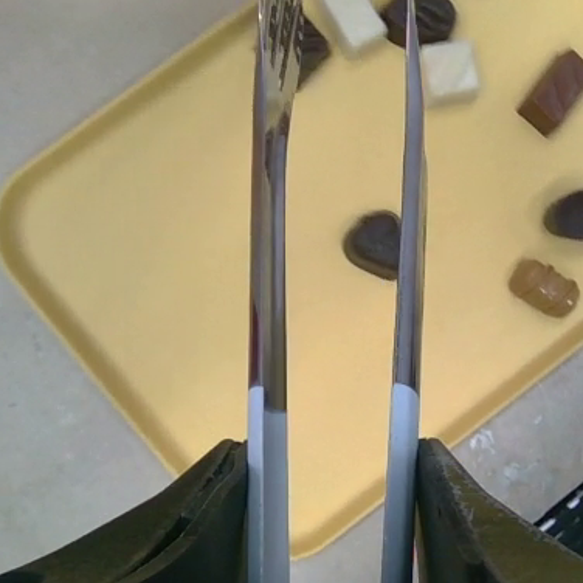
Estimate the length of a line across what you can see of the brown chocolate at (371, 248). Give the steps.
Actual size: about 2.8 cm
Edge pixels: (371, 213), (371, 273)
Size in pixels = 273 - 213 = 60 px
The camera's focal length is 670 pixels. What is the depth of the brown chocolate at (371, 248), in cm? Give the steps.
Distance from the camera = focal length * actual size / size in pixels = 670 * 2.8 / 60 = 31.3 cm
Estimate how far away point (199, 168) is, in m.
0.309
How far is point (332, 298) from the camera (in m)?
0.321
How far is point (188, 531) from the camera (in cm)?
9.1
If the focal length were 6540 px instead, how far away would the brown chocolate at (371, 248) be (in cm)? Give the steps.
Distance from the camera = focal length * actual size / size in pixels = 6540 * 2.8 / 60 = 305.2 cm
